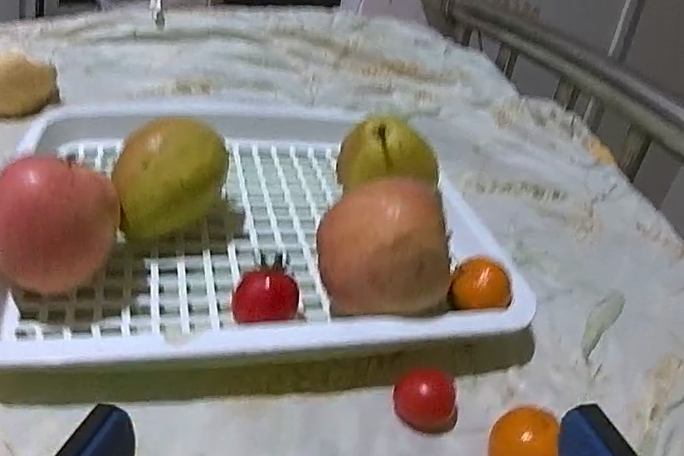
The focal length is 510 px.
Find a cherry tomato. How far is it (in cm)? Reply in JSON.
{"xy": [266, 296], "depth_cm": 24.1}
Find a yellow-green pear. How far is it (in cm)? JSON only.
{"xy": [387, 154], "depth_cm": 31.6}
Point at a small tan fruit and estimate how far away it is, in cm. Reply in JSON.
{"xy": [17, 85], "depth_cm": 38.3}
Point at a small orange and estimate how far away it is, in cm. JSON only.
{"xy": [481, 284], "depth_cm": 28.0}
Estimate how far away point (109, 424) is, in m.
0.097
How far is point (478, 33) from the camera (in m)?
0.763
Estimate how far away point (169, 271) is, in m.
0.280
